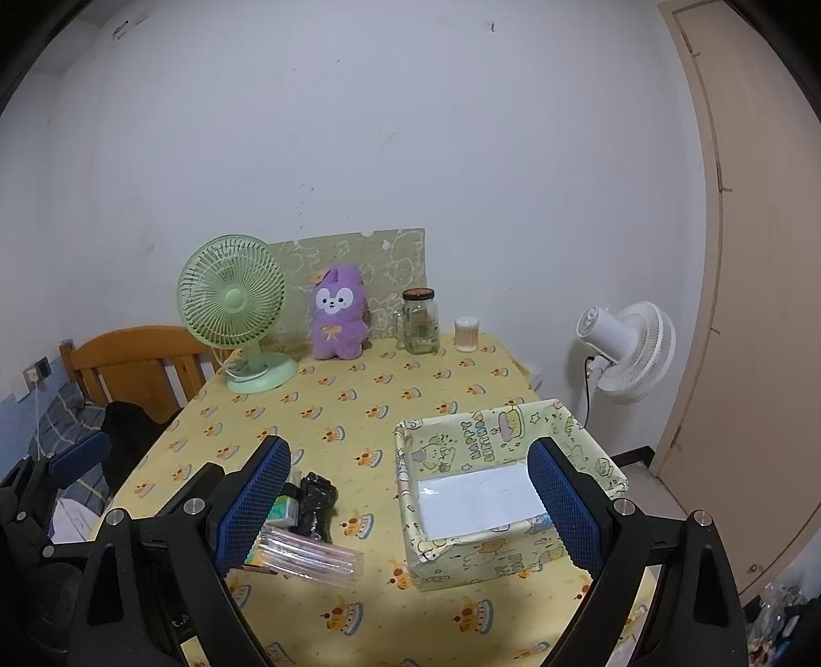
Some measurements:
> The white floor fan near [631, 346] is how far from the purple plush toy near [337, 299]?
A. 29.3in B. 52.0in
A
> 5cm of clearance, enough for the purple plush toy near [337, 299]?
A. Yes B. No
B
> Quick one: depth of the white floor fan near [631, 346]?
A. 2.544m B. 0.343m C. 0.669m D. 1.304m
C
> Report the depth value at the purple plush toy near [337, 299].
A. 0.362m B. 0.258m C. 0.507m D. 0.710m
D
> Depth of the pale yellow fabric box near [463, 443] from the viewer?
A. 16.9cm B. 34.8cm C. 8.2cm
B
